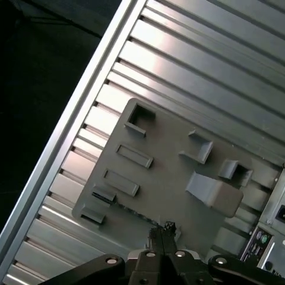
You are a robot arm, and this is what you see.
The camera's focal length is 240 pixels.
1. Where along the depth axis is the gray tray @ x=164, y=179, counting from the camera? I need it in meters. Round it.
0.36
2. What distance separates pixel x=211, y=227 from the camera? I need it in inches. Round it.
14
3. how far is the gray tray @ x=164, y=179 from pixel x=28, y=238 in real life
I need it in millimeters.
235
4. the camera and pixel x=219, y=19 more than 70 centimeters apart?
no
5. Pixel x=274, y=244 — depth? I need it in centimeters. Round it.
30
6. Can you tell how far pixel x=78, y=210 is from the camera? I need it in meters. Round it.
0.36
